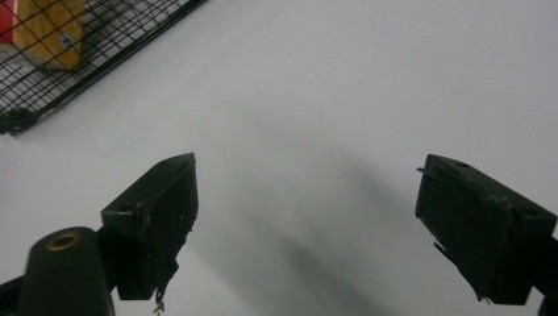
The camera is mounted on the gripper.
please estimate depth for the spot at (449, 184)
In centimeters, please. No need to be exact. Just the number.
8

please estimate depth for the spot at (267, 195)
In centimeters, please. No need to be exact. Just the number.
17

please estimate depth for the spot at (116, 91)
In centimeters, please. No need to be exact. Just the number.
22

please estimate depth for the spot at (409, 23)
In centimeters, please. No need to be exact. Just the number.
24

please estimate depth for the spot at (445, 286)
In centimeters, please. No need to be exact. Just the number.
15

please estimate depth for the spot at (459, 233)
In centimeters, please. No need to be exact. Just the number.
8

Estimate depth: the spot at (99, 134). In centimeters, please. No need to be exact. Just the number.
20

